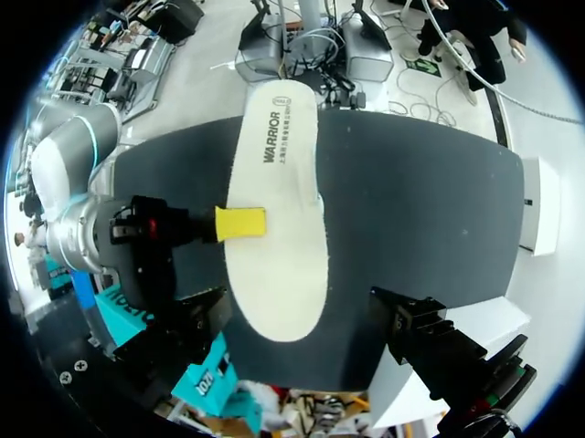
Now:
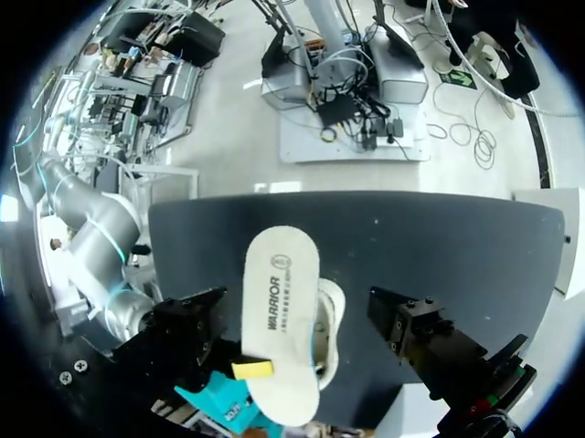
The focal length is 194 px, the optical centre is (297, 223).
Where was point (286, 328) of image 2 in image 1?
[287, 158]
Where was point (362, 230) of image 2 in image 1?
[337, 137]
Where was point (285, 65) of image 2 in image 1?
[261, 40]
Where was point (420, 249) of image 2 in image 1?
[392, 155]
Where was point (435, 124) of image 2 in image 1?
[397, 102]
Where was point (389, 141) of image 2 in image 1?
[352, 109]
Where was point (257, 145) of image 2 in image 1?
[222, 116]
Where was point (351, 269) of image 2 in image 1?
[329, 173]
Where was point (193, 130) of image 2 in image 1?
[159, 104]
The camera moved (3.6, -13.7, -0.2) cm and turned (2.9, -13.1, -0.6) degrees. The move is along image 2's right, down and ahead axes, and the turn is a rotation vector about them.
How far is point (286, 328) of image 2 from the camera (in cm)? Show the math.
Match in image 1: (287, 158)
Lens distortion: too large to triangulate
Depth: about 15.2 cm
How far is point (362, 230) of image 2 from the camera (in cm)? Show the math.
Match in image 1: (337, 137)
Lens distortion: too large to triangulate
Depth: about 27.6 cm
